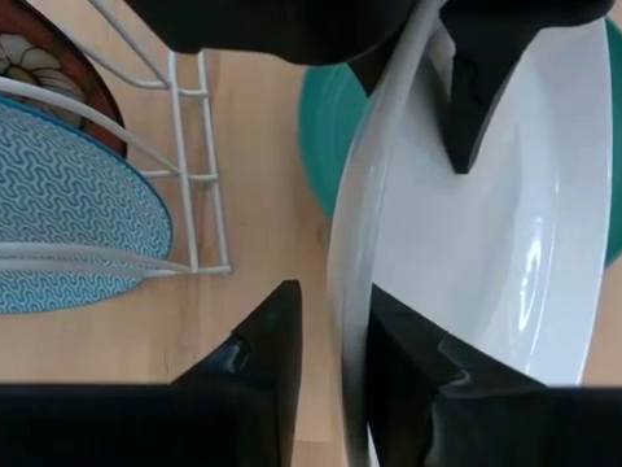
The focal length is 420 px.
the point at <314, 201> camera range = 32.6 centimeters.
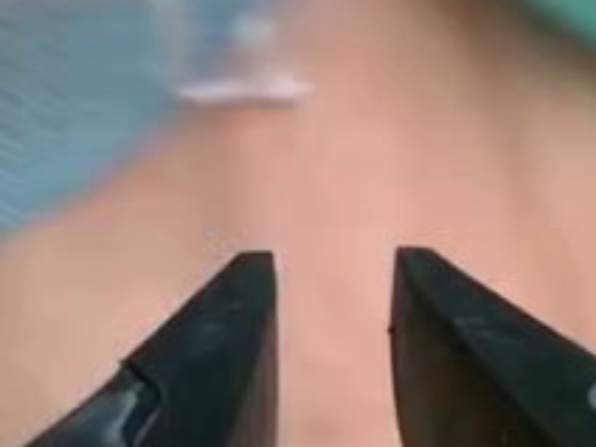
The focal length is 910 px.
the point at <46, 88> camera range = 23.1 centimeters.
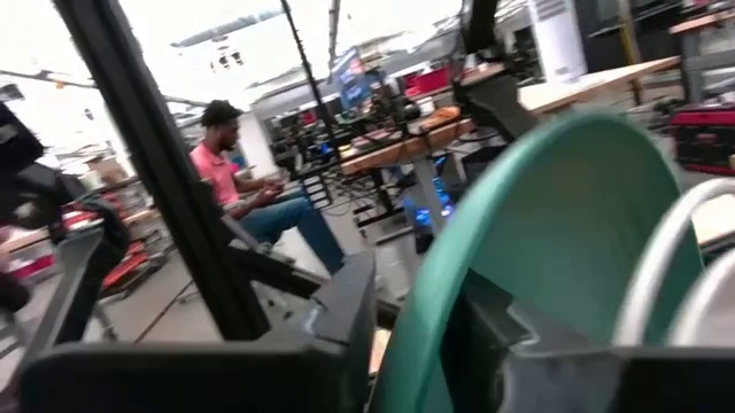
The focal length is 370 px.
the point at <702, 68> camera range = 256.6 centimeters.
